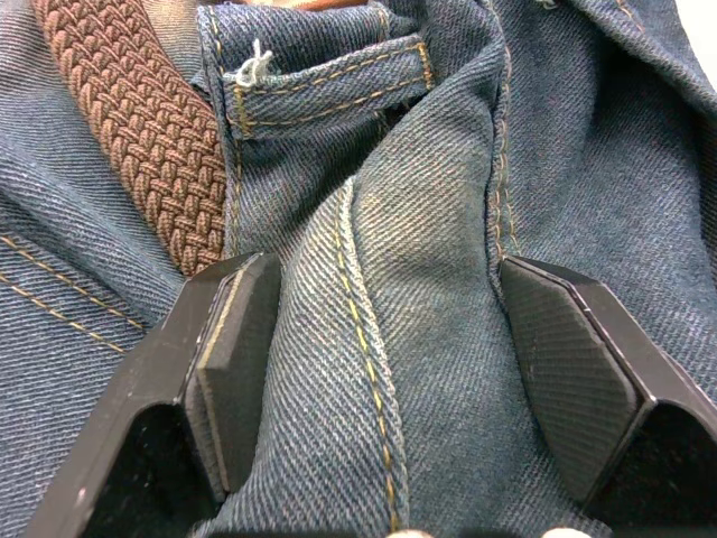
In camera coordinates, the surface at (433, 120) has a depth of 9.5 cm.
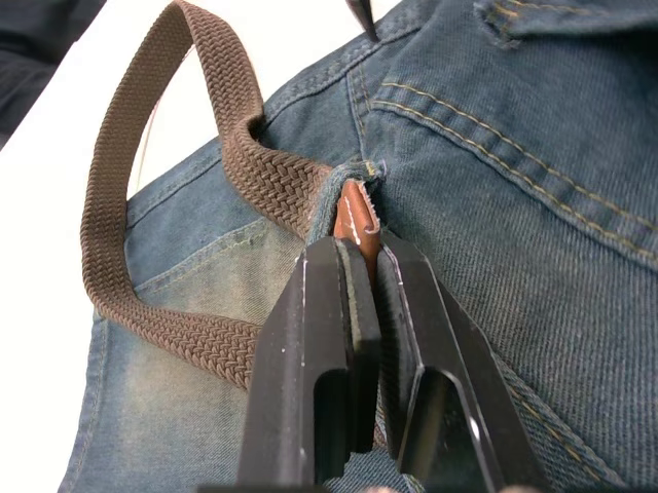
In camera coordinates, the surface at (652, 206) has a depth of 8.3 cm.
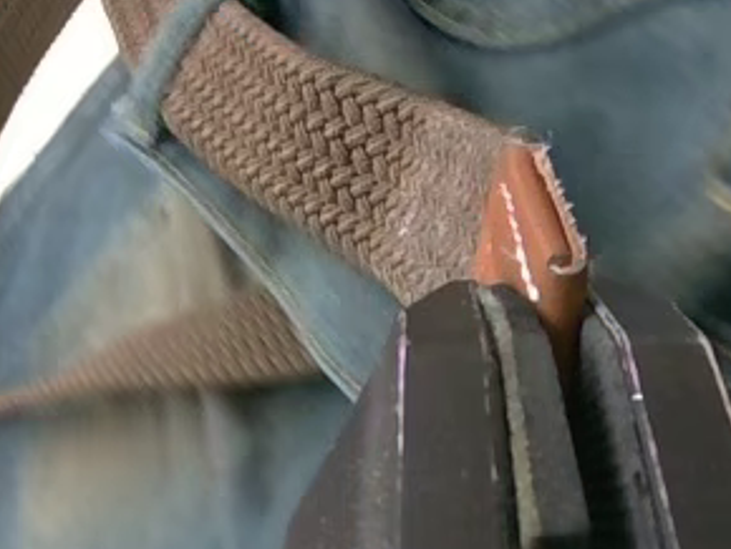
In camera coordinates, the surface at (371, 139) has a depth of 14.8 cm.
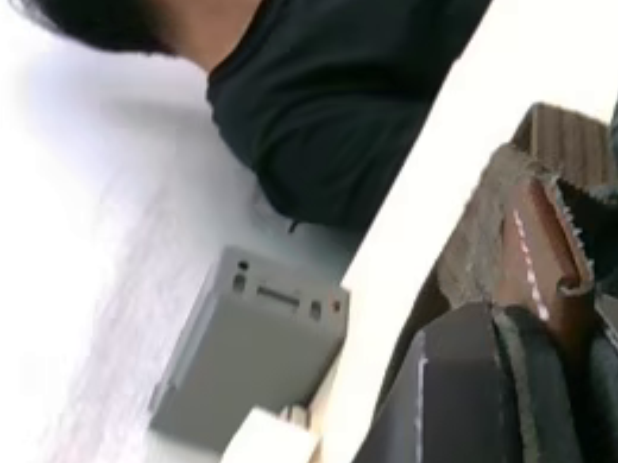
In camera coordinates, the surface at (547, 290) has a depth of 8.1 cm.
